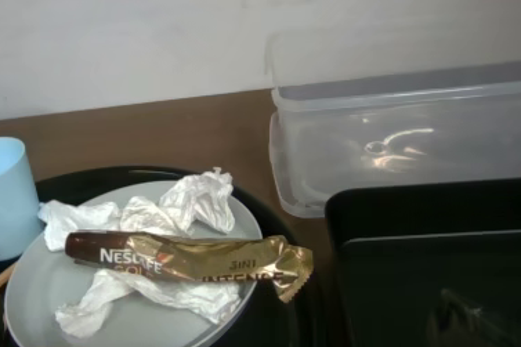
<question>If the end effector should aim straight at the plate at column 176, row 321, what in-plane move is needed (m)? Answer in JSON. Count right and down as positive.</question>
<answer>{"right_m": -0.025, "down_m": 0.159}</answer>
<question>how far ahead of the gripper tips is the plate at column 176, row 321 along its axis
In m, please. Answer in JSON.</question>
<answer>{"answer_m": 0.150}</answer>
